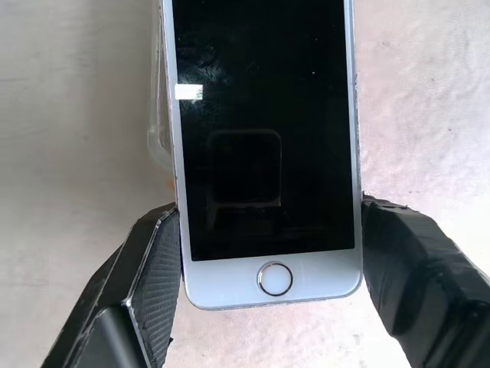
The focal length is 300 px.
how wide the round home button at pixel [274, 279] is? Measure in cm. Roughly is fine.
Close to 1cm.
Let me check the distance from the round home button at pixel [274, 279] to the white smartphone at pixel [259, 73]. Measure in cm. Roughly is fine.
Best guess: 6cm.
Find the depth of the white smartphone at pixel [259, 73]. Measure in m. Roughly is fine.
0.09m from the camera.
